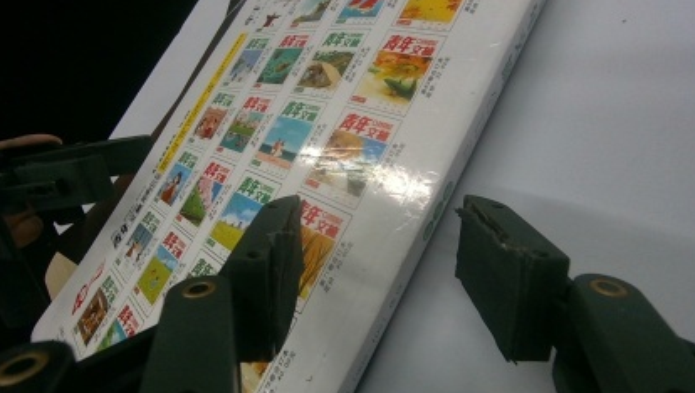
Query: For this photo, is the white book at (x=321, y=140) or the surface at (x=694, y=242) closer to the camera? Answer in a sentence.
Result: Of the white book at (x=321, y=140) and the surface at (x=694, y=242), the camera is closer to the surface at (x=694, y=242).
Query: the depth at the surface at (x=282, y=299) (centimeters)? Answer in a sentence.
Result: The z-distance from the camera to the surface at (x=282, y=299) is 7.6 cm.
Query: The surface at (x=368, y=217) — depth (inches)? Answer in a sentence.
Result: From where the picture was taken, the surface at (x=368, y=217) is about 4.8 in away.
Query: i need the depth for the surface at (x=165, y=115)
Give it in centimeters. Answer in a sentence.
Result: In camera coordinates, the surface at (x=165, y=115) has a depth of 33.8 cm.
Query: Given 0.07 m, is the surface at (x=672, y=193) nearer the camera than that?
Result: nope
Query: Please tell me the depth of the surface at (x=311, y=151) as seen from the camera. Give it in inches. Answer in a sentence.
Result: Measured from the camera, the surface at (x=311, y=151) is 5.6 in away.
